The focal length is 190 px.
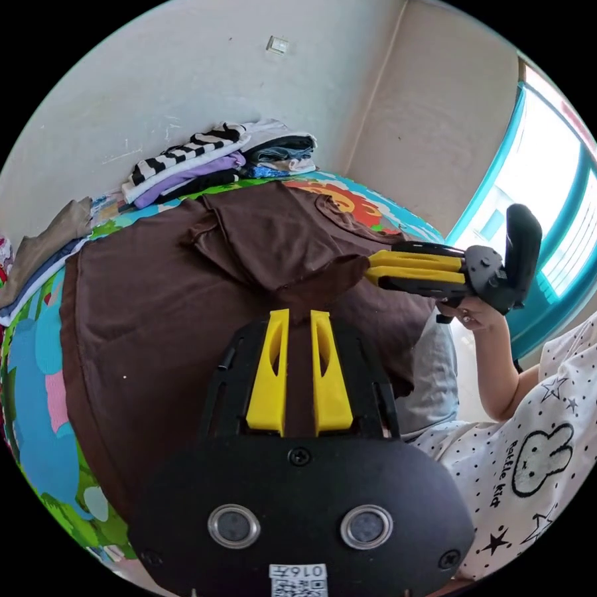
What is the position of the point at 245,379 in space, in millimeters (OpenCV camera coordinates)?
(-23, 35, 74)

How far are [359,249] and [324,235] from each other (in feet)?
0.329

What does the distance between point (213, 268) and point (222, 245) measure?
72mm

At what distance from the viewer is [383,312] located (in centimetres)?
33.4

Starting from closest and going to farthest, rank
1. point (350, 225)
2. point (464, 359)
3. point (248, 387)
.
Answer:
point (248, 387), point (350, 225), point (464, 359)

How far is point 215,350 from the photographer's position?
0.247 m

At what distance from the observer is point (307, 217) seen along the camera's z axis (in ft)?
1.727

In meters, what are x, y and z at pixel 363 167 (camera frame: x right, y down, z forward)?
(0.742, -1.550, 1.809)

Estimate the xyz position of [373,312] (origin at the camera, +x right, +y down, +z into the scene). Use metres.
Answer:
(0.139, 0.024, 0.327)

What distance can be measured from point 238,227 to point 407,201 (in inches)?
80.84

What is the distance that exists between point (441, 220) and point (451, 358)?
1.811 metres

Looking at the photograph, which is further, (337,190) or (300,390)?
(337,190)

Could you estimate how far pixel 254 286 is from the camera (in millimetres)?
315

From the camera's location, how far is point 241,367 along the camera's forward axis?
8.0 centimetres

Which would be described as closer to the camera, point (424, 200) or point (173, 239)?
point (173, 239)

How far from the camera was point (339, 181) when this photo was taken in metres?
0.931

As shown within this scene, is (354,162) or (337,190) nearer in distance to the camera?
(337,190)

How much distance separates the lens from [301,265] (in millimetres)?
368

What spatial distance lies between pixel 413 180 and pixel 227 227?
2.077m

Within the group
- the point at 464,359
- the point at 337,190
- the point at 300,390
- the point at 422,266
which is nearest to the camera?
the point at 422,266

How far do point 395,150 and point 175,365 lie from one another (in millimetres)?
2412

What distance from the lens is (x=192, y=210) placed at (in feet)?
1.578

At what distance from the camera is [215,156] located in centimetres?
60.2
